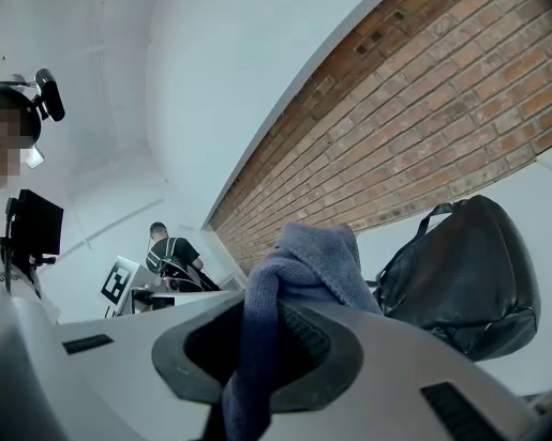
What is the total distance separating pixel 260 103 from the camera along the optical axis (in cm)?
59.3

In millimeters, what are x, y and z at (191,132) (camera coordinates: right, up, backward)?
(-658, 697, -1061)

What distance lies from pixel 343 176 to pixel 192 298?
731 mm

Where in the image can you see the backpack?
(466, 274)

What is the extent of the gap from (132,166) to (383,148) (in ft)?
10.183

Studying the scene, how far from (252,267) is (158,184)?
1.907 metres

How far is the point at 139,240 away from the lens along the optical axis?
1.768 meters

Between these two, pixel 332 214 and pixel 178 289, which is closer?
pixel 178 289

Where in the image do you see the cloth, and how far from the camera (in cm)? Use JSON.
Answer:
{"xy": [306, 263], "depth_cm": 10.4}

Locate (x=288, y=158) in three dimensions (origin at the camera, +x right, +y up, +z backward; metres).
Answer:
(0.073, 0.332, -0.837)

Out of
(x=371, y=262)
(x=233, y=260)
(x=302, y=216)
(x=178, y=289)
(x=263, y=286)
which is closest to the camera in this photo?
(x=263, y=286)

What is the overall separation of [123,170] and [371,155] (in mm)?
3093

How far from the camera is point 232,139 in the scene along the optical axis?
0.828 metres

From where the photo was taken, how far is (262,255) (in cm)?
161.1

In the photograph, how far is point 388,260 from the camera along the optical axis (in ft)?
1.569

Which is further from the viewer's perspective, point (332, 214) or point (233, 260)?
point (233, 260)

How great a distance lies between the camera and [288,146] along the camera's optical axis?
0.792m

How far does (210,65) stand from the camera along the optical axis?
0.610 meters

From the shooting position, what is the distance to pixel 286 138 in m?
0.776
